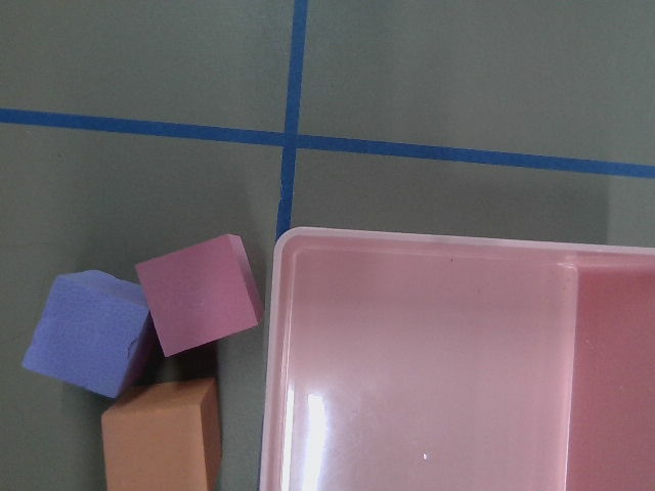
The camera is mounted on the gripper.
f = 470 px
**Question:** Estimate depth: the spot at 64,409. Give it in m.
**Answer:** 0.343 meters

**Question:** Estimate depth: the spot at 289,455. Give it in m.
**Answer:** 0.354 meters

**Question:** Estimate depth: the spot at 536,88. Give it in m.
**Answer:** 0.369 meters

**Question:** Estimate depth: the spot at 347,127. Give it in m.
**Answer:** 0.358 meters

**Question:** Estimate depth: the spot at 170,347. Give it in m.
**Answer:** 0.291 meters

